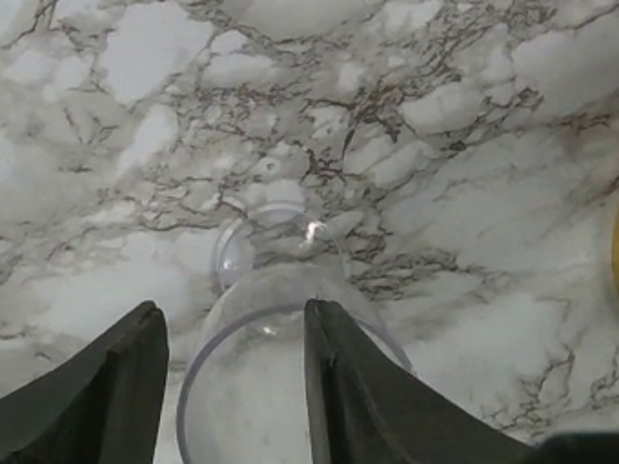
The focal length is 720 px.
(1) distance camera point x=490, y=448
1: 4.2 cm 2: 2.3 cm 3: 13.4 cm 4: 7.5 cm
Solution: 4: 7.5 cm
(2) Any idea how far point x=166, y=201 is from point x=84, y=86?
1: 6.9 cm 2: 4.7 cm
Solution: 1: 6.9 cm
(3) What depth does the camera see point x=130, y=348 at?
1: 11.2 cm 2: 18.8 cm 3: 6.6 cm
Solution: 1: 11.2 cm
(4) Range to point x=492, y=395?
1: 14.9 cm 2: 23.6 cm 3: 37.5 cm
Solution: 3: 37.5 cm
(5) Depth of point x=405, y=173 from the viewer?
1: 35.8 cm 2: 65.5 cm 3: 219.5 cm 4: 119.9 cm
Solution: 1: 35.8 cm
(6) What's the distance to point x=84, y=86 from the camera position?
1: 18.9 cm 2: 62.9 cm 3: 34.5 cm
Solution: 3: 34.5 cm
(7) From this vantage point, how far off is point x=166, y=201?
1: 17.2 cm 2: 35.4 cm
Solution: 2: 35.4 cm
